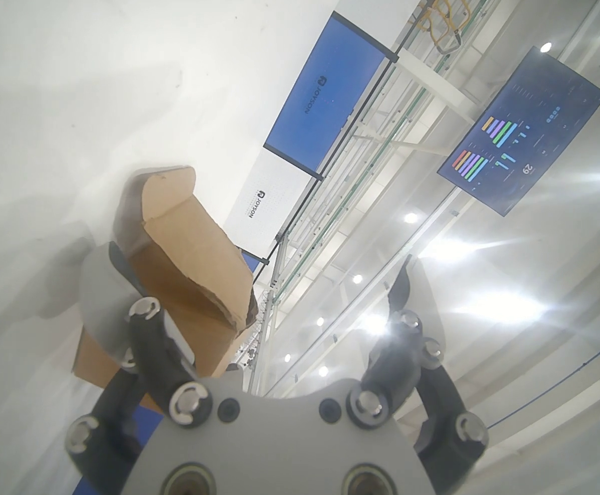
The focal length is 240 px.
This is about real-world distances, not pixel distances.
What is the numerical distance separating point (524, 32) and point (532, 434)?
5.564 m

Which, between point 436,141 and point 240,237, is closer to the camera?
point 240,237

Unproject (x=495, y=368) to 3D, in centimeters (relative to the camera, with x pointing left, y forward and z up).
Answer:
(-295.0, 363.2, -182.2)

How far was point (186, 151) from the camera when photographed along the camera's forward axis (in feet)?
0.465

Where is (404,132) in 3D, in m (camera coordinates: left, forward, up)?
(-1.876, 4.335, 2.054)

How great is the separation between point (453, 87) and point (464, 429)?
4.068 m

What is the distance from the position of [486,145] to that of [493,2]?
2.638 metres

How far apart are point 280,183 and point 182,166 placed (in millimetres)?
3055

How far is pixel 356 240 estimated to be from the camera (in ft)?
17.205

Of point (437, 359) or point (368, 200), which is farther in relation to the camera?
point (368, 200)

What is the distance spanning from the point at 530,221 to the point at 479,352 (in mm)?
2071

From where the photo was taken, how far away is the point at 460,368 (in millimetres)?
3928

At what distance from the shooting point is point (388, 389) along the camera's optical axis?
6.7cm

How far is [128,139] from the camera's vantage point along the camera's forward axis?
0.083 meters

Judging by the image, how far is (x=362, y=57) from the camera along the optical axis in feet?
8.730

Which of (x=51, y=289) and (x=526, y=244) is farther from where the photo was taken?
(x=526, y=244)

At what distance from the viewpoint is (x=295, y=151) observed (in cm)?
298.3

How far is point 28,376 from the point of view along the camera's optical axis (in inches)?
3.55

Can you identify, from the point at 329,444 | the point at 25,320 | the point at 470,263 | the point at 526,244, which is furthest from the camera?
the point at 470,263

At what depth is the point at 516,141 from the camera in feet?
8.900

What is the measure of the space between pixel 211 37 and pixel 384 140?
5257 mm

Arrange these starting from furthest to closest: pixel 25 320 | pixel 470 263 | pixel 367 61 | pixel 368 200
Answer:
1. pixel 368 200
2. pixel 470 263
3. pixel 367 61
4. pixel 25 320

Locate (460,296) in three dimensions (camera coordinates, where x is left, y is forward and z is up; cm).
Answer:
(-257.9, 396.0, -78.3)
